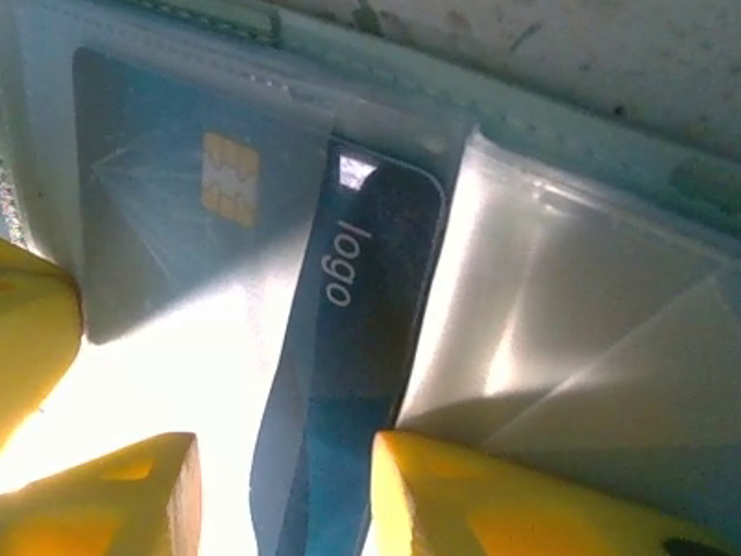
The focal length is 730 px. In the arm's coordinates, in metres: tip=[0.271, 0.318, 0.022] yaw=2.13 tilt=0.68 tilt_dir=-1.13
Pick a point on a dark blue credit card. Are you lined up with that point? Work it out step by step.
Dark blue credit card: at (342, 372)
Going straight down, the gripper lands at: (314, 445)
Offset right in the picture ≈ 0.004 m
Offset up in the picture ≈ 0.013 m
Picture right, in the arm's axes = (cos(yaw), sin(yaw)) = (cos(2.13), sin(2.13)) = (-0.531, 0.848)
Picture up, in the arm's axes = (-sin(yaw), cos(yaw)) = (-0.848, -0.531)
Move = offset right * picture right + offset up * picture up = 0.004 * (-0.531, 0.848) + 0.013 * (-0.848, -0.531) = (-0.013, -0.004) m
Target = tip + move = (0.271, 0.318) + (-0.013, -0.004) = (0.258, 0.314) m
Distance to move = sqrt((-0.013)^2 + (-0.004)^2) = 0.014 m
Lined up (within 0.02 m)? 0.014 < 0.02, so yes
